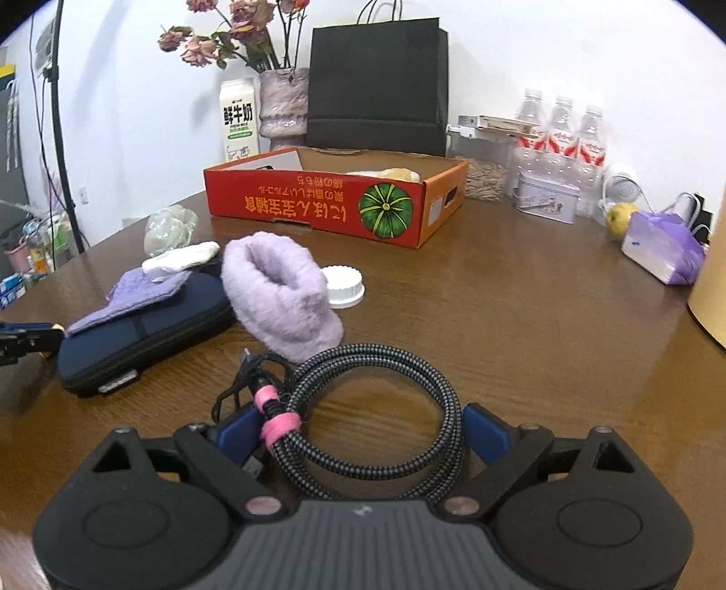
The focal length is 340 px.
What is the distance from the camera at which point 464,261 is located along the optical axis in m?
0.320

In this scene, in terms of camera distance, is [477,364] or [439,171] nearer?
[477,364]

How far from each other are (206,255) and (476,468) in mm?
246

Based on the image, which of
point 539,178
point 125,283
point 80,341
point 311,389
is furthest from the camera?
point 539,178

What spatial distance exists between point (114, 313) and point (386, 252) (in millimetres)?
250

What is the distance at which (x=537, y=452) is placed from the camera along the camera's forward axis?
73 mm

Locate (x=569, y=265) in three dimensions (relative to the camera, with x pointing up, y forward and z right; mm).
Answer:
(71, 332, 235)

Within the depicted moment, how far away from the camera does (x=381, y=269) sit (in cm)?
30.0

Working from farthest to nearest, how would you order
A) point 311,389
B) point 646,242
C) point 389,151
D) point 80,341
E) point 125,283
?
point 389,151
point 646,242
point 125,283
point 80,341
point 311,389

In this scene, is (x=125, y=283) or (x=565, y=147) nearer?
(x=125, y=283)

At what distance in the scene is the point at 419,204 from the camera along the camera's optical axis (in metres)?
0.306

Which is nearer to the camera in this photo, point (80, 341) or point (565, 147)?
point (80, 341)

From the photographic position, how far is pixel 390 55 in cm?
43.2

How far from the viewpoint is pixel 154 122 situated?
77.1 centimetres

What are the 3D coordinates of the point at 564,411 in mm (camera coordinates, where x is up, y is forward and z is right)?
(-49, 167, 116)

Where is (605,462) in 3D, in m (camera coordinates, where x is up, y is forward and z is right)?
(-0.037, 0.069, 0.066)

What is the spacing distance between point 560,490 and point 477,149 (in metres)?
0.554

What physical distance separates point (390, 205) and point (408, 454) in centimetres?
24.8

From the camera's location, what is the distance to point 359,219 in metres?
0.344

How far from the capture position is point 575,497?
0.167 feet

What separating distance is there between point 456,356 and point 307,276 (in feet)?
0.341

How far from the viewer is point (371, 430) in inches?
6.36

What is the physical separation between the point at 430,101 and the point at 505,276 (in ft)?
1.167
